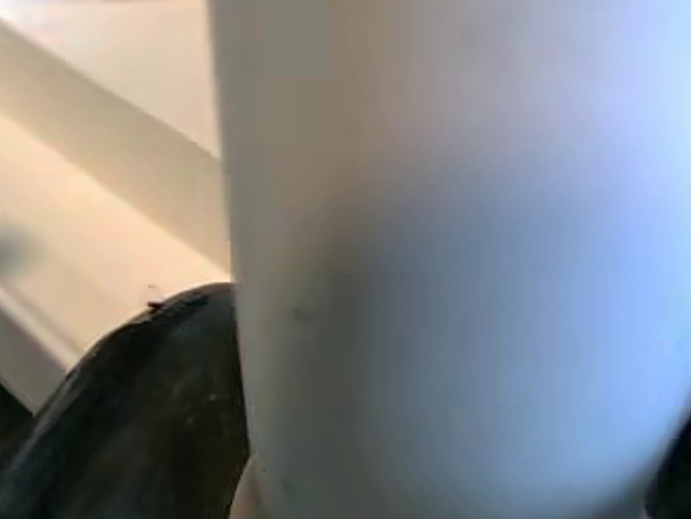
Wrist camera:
Question: Distance of the leg at (463,157) from the lens?
Answer: 5.2 centimetres

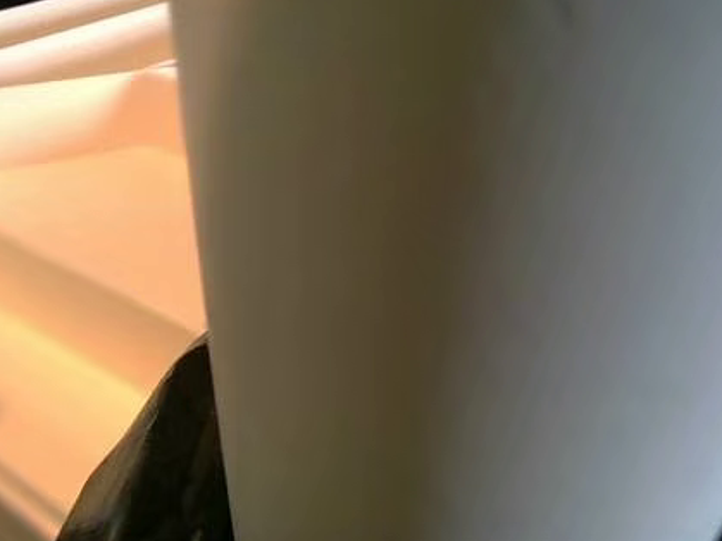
Question: Distance of the surface at (6,395) from the lens?
Answer: 16.6 centimetres

